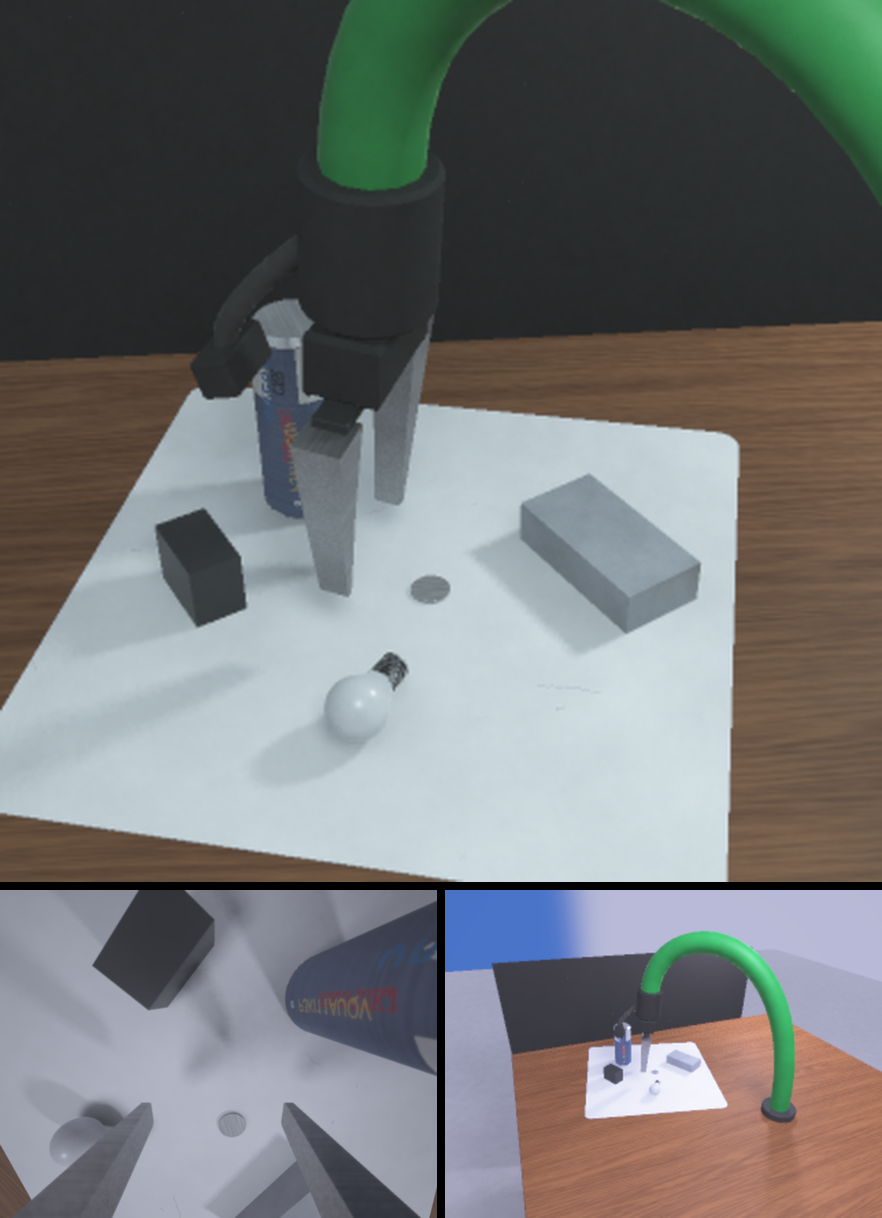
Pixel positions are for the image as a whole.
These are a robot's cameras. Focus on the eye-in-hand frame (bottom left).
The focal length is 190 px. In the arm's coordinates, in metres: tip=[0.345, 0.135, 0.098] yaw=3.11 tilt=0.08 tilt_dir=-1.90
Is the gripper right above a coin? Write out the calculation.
Coin: pixel (232, 1124)
Spot straight below the gripper: (216, 1086)
Offset right in the image ≈ 0.013 m
Offset up in the image ≈ -0.035 m
Image right, in the arm's axes = (cos(yaw), sin(yaw)) = (cos(3.11), sin(3.11)) = (-1.000, 0.032)
Image up, in the arm's axes = (-sin(yaw), cos(yaw)) = (-0.032, -1.000)
Move = offset right × image right + offset up × image up = 0.013 × (-1.000, 0.032) + (-0.035) × (-0.032, -1.000) = (-0.012, 0.035) m
New position = tip + move = (0.345, 0.135) + (-0.012, 0.035) = (0.333, 0.170) m
Length of the move = √((-0.012)² + 0.035²) = 0.037 m
Lined up (within 0.02 m)? 0.037 ≥ 0.02, so no
